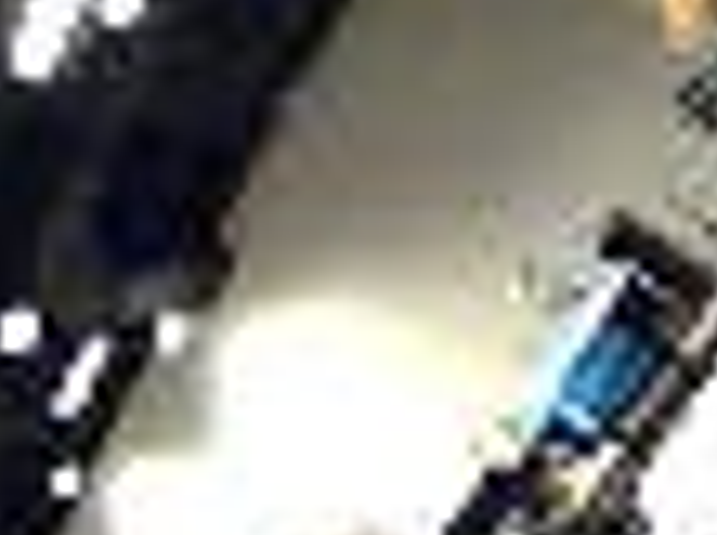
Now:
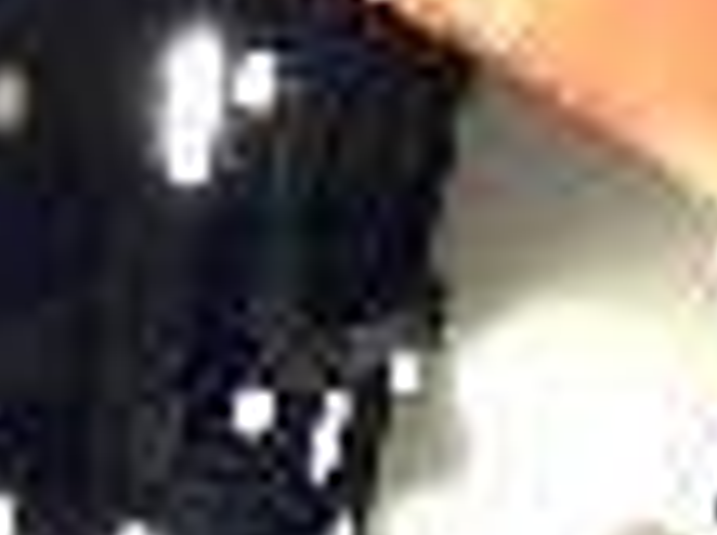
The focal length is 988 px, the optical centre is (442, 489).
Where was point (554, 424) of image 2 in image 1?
[297, 423]
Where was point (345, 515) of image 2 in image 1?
[73, 463]
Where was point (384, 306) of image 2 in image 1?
[166, 261]
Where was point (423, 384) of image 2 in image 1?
[184, 349]
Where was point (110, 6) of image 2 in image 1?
out of view
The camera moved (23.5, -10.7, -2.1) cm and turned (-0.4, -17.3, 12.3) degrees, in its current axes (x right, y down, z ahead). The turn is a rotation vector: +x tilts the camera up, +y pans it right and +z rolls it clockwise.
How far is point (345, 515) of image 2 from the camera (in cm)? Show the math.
Same point in image 1: (73, 463)
Lens distortion: too large to triangulate
Depth: about 726.4 cm
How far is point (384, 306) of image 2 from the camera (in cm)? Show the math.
Same point in image 1: (166, 261)
Lens distortion: too large to triangulate
Depth: about 655.3 cm
